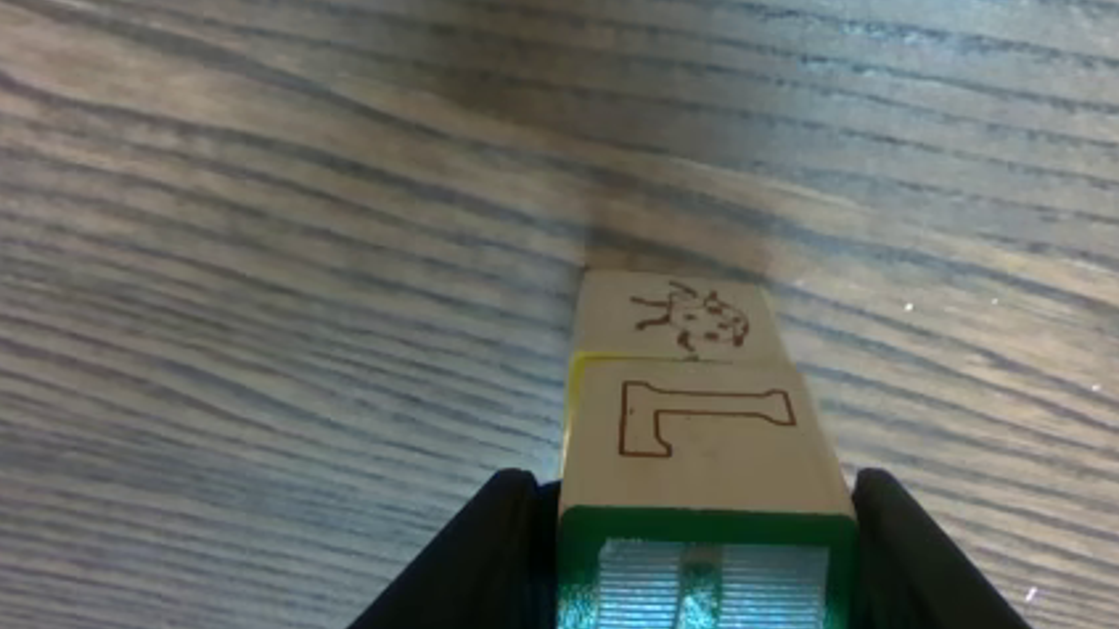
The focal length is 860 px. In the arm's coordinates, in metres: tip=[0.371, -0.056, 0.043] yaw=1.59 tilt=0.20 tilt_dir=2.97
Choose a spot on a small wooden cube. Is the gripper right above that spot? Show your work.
Small wooden cube: pixel (697, 440)
Where the gripper would land: (664, 519)
Offset right in the image ≈ 0.003 m
Offset up in the image ≈ 0.009 m
Image right, in the arm's axes = (cos(yaw), sin(yaw)) = (cos(1.59), sin(1.59)) = (-0.019, 1.000)
Image up, in the arm's axes = (-sin(yaw), cos(yaw)) = (-1.000, -0.019)
Move = offset right × image right + offset up × image up = 0.003 × (-0.019, 1.000) + 0.009 × (-1.000, -0.019) = (-0.009, 0.003) m
Goal = tip + move = (0.371, -0.056) + (-0.009, 0.003) = (0.362, -0.053) m
Distance to move = √((-0.009)² + 0.003²) = 0.009 m
Lined up (within 0.02 m)? 0.009 < 0.02, so yes
